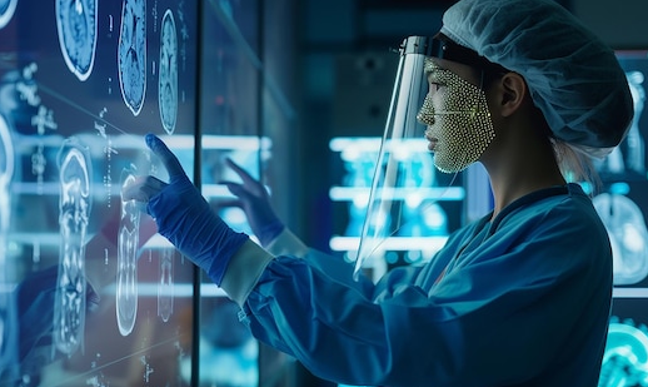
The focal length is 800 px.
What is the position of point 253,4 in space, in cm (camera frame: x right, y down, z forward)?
(-25, -66, 281)

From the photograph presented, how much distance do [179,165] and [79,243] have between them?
9.4 inches

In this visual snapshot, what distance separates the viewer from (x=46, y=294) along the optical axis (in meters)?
0.89

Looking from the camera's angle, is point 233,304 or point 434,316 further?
point 233,304

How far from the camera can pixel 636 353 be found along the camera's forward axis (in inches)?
109

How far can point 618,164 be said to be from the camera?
9.32 feet

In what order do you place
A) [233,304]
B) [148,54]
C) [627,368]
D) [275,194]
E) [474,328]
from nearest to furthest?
[474,328] < [148,54] < [233,304] < [627,368] < [275,194]

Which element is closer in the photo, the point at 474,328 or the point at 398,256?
the point at 474,328

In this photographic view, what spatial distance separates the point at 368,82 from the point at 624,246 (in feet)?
4.22

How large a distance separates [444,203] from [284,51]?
126cm

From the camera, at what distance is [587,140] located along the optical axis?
1.43 metres

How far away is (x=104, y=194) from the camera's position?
1110 mm

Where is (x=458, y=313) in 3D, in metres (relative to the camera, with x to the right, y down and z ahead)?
(0.19, 0.17, 1.11)

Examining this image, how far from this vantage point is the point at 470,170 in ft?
10.4

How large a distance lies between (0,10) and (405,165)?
0.91 meters

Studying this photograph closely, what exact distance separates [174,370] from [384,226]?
1.62 ft

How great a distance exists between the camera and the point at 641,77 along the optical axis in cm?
286

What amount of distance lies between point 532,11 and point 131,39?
67cm

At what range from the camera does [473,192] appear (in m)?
3.18

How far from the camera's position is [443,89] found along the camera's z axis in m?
1.38

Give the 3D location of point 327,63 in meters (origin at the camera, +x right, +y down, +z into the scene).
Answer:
(0.02, -0.87, 5.38)

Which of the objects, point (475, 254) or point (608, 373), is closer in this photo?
point (475, 254)

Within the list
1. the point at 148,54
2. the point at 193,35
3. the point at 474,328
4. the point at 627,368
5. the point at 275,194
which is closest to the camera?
the point at 474,328
